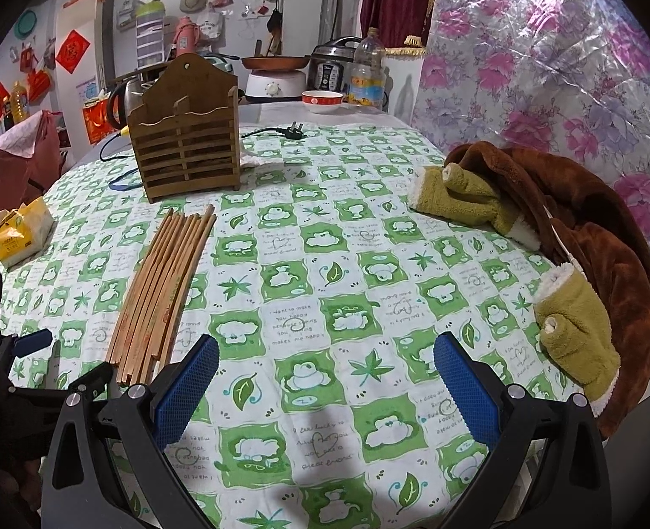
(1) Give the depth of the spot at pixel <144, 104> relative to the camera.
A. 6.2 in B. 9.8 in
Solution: B.
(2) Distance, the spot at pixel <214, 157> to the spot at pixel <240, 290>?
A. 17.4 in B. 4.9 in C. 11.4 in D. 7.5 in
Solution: D.
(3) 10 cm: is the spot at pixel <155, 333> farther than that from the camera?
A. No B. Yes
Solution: B.
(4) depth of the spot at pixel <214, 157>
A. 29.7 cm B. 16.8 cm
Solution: A.
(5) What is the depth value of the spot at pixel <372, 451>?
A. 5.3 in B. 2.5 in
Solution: A.
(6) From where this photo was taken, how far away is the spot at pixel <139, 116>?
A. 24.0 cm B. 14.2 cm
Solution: A.
